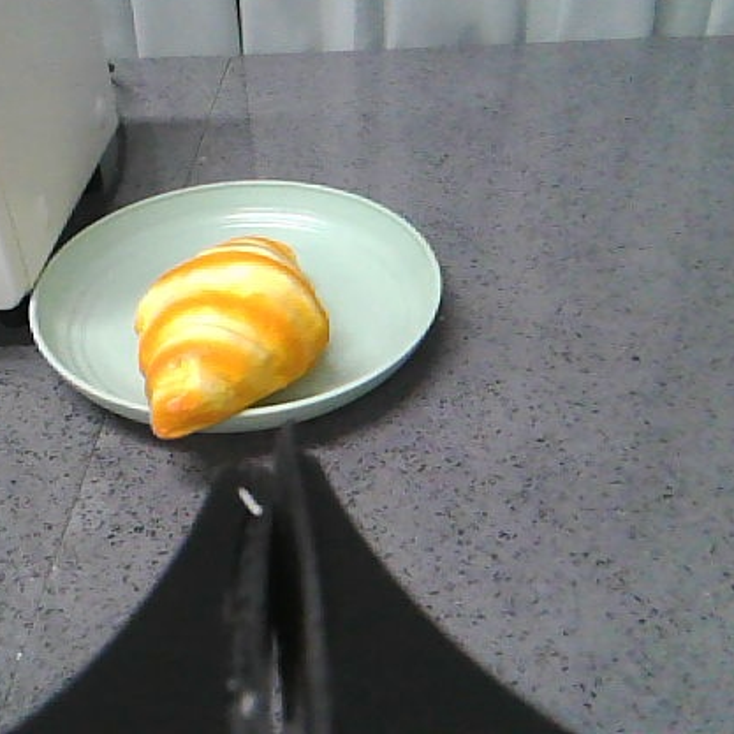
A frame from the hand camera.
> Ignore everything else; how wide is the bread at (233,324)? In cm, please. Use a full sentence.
The width across the bread at (233,324) works out to 7.9 cm.
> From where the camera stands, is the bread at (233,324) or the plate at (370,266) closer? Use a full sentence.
Measured from the camera, the closer of the bread at (233,324) and the plate at (370,266) is the bread.
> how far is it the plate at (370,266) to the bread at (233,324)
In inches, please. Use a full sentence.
The Euclidean distance from the plate at (370,266) to the bread at (233,324) measures 5.2 in.
